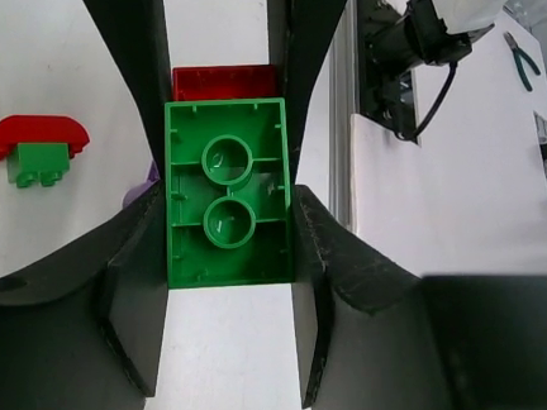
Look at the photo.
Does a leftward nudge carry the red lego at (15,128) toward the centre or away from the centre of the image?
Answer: Away from the centre.
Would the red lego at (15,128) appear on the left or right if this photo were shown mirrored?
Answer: Right.
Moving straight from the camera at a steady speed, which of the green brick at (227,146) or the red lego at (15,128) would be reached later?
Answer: The red lego.
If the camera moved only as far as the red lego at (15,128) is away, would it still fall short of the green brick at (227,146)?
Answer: No.
